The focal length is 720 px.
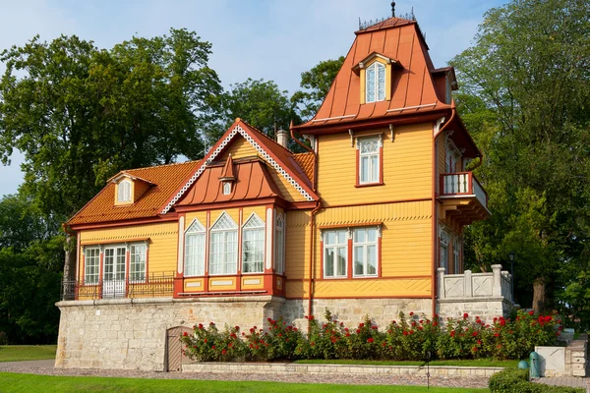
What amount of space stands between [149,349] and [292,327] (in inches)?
224

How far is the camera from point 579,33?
37.6 metres

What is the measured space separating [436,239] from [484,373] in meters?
5.56

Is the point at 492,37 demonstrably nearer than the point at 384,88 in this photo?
No

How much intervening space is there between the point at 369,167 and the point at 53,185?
2069 cm

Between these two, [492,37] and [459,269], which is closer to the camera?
[459,269]

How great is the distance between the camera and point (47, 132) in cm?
3919

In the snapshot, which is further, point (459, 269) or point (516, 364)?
point (459, 269)

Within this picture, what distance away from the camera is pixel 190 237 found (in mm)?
26328

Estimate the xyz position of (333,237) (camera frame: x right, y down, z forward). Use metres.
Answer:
(1.35, 1.42, 24.89)

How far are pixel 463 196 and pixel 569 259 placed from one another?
1549cm

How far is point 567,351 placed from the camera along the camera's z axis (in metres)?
18.8

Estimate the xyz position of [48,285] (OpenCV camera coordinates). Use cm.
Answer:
(-1708, 617, 4969)

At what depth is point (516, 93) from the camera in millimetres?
37688

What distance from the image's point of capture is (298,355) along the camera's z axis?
2364cm

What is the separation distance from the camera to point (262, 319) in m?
24.2

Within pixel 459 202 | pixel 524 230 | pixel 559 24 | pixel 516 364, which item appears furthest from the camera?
pixel 559 24

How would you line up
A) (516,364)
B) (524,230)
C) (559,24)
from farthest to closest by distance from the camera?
(559,24), (524,230), (516,364)

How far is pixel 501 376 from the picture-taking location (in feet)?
50.9

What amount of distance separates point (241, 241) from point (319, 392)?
9.40m

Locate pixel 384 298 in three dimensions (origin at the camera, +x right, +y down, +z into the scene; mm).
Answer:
(2938, 3323, 23391)

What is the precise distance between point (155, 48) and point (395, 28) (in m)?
25.5

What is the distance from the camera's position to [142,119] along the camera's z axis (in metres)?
41.4
